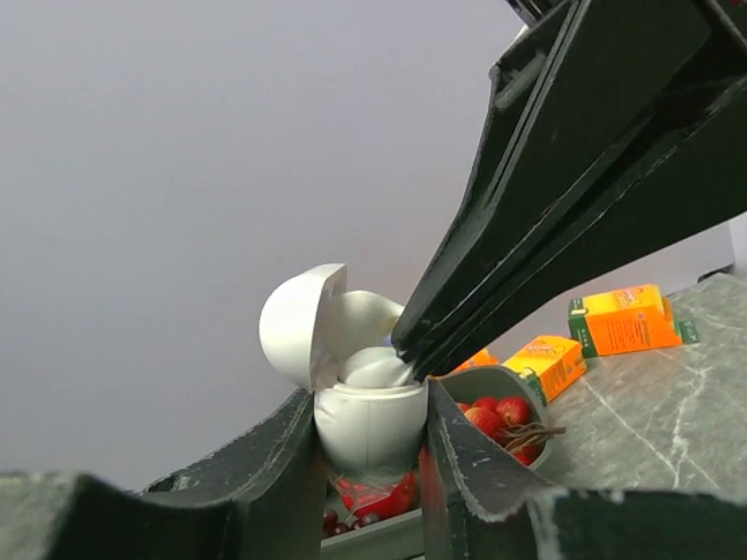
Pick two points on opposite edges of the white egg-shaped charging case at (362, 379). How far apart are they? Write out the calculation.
Actual size ≈ 4.6 cm
Endpoints: (301, 274), (412, 465)
Size in pixels = √((412 - 301)² + (465 - 274)²) = 221 px
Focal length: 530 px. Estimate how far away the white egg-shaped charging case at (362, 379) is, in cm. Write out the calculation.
Depth = focal length · actual size / size in pixels = 530 · 4.6 / 221 = 11.0 cm
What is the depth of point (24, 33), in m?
0.556
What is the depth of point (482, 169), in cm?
13.6
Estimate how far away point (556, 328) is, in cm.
84.2
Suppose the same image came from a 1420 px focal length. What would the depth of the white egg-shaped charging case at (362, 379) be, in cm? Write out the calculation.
Depth = focal length · actual size / size in pixels = 1420 · 4.6 / 221 = 29.6 cm
